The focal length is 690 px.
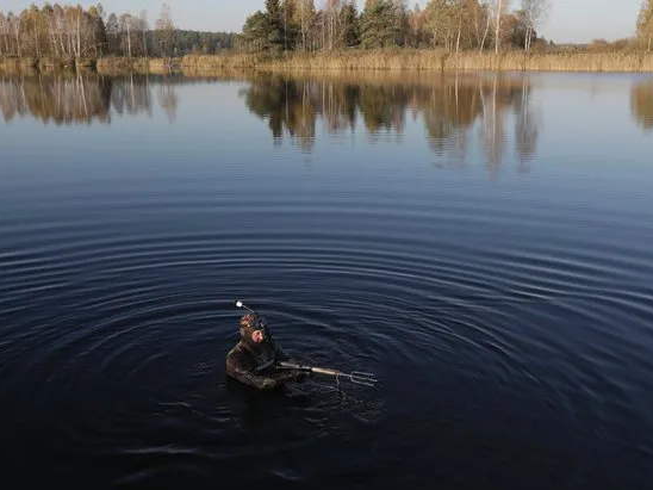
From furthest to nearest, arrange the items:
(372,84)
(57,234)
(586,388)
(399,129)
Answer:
(372,84) → (399,129) → (57,234) → (586,388)

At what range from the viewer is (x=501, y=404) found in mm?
9885

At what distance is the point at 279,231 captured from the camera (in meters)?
18.1

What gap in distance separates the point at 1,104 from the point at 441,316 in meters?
45.0

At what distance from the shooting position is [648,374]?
10.7 m

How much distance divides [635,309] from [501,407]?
492 cm

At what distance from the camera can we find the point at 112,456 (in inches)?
344

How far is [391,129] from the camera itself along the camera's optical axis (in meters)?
35.2

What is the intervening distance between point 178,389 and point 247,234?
8009 millimetres

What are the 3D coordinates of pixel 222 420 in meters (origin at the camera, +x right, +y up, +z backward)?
(-1.43, -2.41, -9.50)

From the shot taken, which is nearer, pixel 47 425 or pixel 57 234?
pixel 47 425

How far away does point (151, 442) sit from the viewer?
354 inches

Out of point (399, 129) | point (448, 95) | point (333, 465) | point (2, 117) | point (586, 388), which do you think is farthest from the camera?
point (448, 95)

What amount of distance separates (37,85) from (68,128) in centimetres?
3421

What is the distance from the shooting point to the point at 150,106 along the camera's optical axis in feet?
159

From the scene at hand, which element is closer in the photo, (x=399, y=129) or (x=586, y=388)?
(x=586, y=388)

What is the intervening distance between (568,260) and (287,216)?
772 cm

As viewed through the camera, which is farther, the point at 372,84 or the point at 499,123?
the point at 372,84

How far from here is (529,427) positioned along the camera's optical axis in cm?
933

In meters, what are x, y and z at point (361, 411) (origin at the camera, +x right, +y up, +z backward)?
(0.50, -2.35, -9.68)

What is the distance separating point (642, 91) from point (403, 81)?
2198 centimetres

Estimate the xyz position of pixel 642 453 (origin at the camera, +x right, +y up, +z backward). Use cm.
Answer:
(405, -267, -873)

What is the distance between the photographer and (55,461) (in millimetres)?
8649
